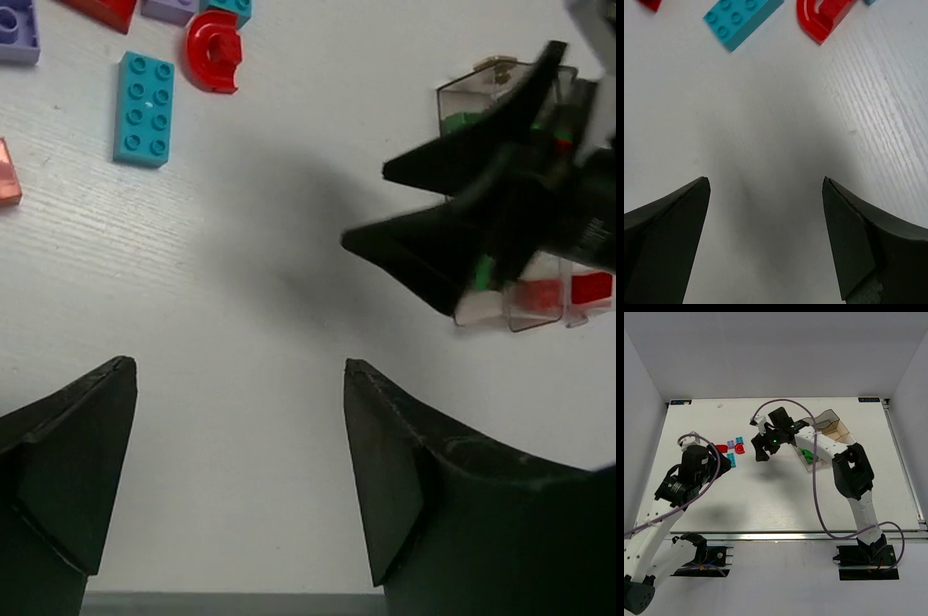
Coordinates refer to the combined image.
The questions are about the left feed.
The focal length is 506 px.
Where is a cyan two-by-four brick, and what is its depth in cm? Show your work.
Position in the image: (147, 108)
Edges: (140, 165), (147, 56)
Span in pixels = √((147 - 140)² + (165 - 56)²) = 109 px
Real span ≈ 6.6 cm
Distance from the camera = focal length · real span / span in pixels = 506 · 6.6 / 109 = 30.6 cm
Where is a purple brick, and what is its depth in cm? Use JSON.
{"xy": [7, 28], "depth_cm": 28.4}
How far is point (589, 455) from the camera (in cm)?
60.3
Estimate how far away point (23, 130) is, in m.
0.300
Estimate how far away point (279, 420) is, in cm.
39.4
